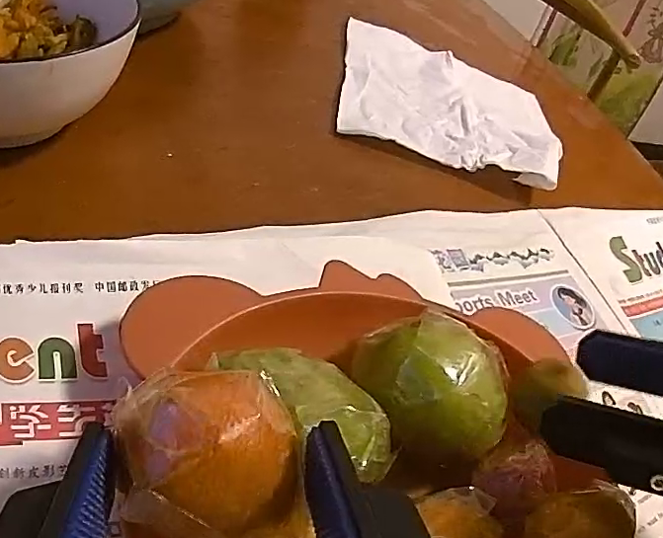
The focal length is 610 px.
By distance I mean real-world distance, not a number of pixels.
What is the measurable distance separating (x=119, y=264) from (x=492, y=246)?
0.176 metres

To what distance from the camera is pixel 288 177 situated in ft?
0.914

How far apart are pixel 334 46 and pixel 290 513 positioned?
13.79 inches

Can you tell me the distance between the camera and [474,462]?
0.174 m

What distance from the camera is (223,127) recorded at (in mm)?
291

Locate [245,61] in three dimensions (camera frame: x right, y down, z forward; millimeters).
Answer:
(-48, -125, 348)

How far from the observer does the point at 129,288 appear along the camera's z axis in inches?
7.72

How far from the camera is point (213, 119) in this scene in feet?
0.962

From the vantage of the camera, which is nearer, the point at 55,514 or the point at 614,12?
the point at 55,514

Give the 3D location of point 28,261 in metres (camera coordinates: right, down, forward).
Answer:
(-0.101, -0.003, 0.186)

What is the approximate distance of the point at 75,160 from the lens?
0.242 metres

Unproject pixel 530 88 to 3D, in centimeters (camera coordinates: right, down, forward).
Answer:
(17.3, -15.1, 48.3)

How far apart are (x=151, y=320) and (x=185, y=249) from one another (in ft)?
0.184

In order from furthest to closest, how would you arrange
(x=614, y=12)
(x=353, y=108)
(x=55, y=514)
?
(x=614, y=12)
(x=353, y=108)
(x=55, y=514)

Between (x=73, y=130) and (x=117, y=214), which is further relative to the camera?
(x=73, y=130)

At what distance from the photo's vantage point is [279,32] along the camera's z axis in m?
0.394

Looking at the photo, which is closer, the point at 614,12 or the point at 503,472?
the point at 503,472

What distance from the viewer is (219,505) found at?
4.11 inches

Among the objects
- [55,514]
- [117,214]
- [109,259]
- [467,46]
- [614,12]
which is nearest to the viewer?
[55,514]

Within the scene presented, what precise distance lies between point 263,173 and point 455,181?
11.1cm

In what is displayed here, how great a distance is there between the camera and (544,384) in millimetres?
184

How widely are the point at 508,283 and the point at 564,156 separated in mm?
177

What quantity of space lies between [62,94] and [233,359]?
0.425 ft
